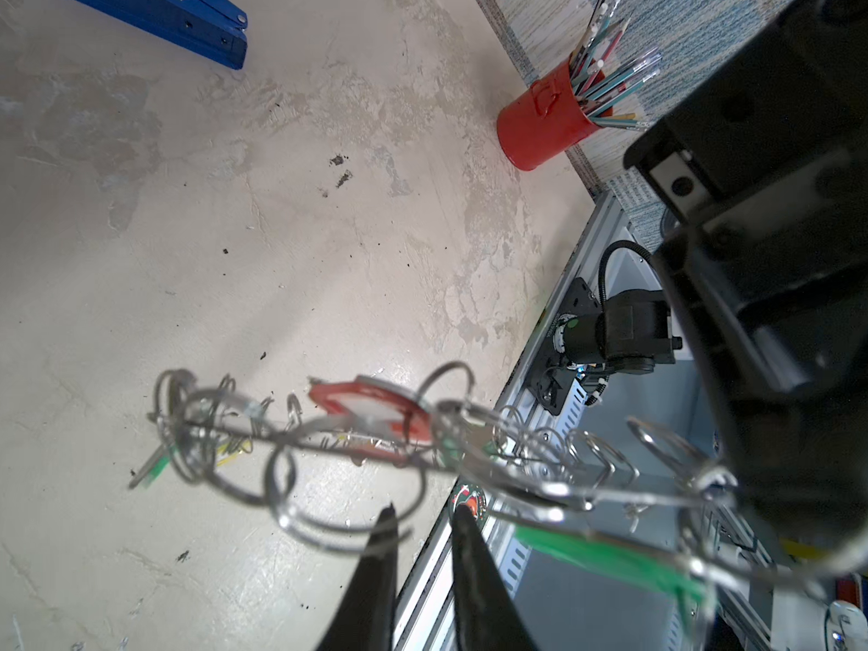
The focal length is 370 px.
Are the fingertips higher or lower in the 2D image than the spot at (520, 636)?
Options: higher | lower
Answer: higher
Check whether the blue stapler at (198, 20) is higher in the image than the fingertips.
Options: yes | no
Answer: yes
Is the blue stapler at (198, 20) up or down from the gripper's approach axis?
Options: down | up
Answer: up
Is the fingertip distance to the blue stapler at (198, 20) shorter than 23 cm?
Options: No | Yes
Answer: No
